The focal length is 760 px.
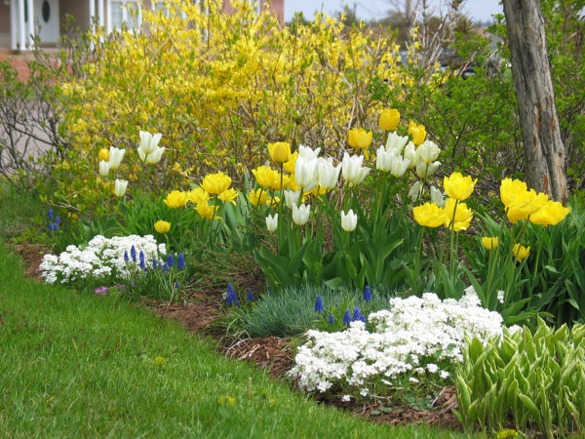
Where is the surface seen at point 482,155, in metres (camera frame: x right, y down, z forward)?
(1.46, -0.49, 5.84)

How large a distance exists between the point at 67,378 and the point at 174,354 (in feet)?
2.31

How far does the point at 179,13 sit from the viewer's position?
912cm

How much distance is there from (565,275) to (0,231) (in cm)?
575

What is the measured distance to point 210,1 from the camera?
8.18m

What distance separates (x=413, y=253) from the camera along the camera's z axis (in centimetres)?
504

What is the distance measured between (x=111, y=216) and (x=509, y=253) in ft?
12.2

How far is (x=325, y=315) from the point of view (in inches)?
177

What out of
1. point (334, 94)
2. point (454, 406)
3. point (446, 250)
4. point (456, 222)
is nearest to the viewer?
point (454, 406)

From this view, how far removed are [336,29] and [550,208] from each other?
14.8 feet

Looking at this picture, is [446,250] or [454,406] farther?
[446,250]

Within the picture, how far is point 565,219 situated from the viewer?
4.86m

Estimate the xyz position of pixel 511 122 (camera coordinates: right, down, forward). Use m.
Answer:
(1.66, -0.73, 5.73)

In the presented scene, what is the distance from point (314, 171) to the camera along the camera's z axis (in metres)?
4.72

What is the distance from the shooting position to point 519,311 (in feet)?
15.2

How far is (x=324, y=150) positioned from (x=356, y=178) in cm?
209

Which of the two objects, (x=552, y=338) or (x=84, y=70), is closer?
(x=552, y=338)

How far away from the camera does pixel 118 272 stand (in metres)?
5.92

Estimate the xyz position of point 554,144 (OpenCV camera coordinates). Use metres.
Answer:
(1.77, -0.50, 5.12)

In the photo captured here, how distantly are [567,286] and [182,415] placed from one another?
2.50 m

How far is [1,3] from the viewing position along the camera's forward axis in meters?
31.4

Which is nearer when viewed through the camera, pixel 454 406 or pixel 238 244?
pixel 454 406

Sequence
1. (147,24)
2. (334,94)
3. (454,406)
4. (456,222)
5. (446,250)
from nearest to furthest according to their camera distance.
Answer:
1. (454,406)
2. (456,222)
3. (446,250)
4. (334,94)
5. (147,24)
